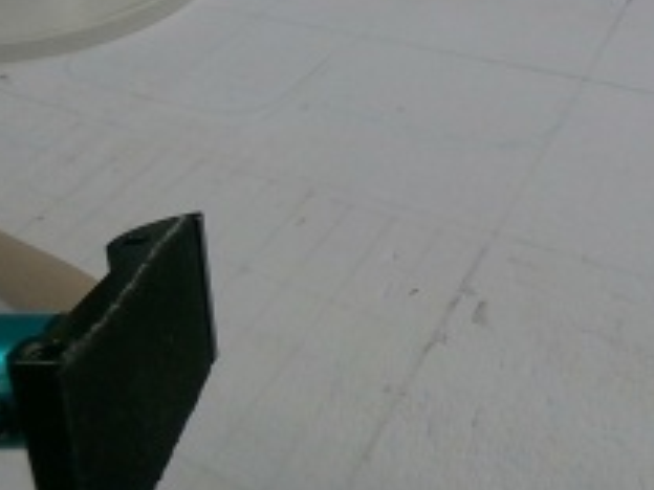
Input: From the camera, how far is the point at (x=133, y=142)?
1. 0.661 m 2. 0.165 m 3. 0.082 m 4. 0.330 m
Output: 4
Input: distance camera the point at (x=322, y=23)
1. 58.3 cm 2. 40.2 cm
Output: 2
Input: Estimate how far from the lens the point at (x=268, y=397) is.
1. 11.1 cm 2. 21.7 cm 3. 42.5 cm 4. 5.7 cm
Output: 2
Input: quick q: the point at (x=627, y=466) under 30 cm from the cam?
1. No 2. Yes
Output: 2
